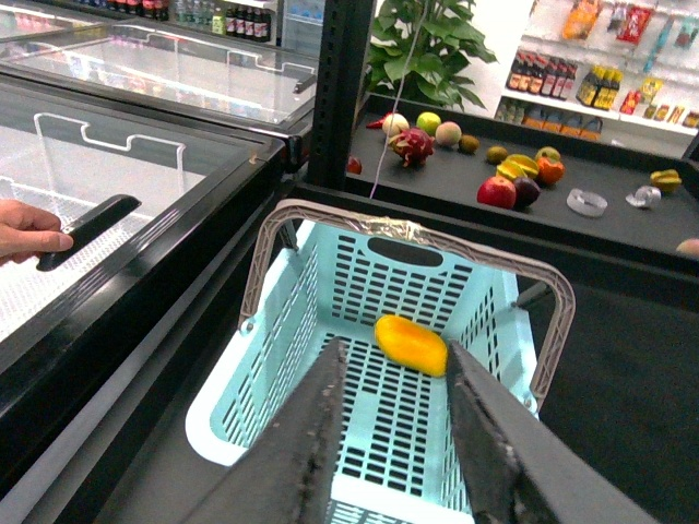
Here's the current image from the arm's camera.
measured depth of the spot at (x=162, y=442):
51.3 centimeters
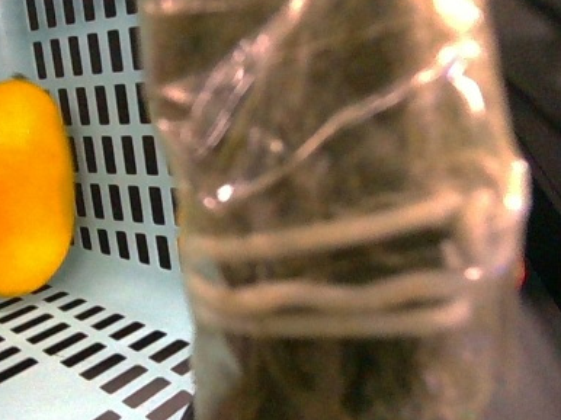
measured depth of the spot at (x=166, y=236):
28.7 centimeters
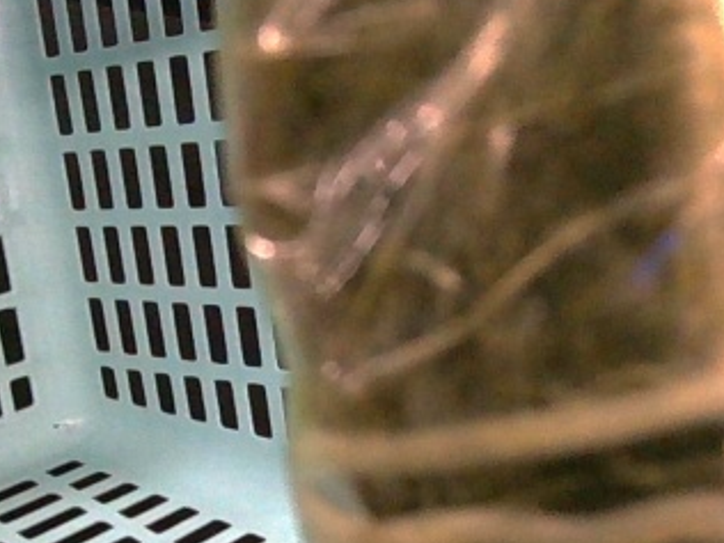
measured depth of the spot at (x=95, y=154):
32.0 centimeters
